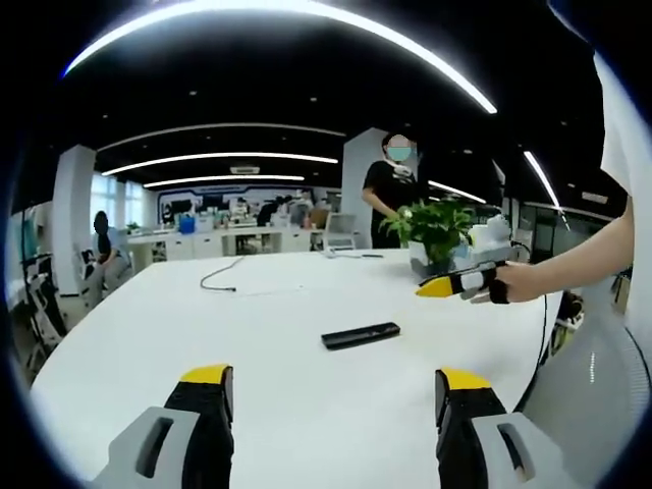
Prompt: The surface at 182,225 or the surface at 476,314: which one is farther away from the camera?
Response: the surface at 182,225

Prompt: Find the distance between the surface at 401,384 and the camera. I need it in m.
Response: approx. 0.26 meters

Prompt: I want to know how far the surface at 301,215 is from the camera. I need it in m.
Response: approx. 3.22 meters

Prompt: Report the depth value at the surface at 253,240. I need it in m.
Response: approx. 4.56 meters

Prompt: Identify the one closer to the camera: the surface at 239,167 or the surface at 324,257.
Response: the surface at 324,257

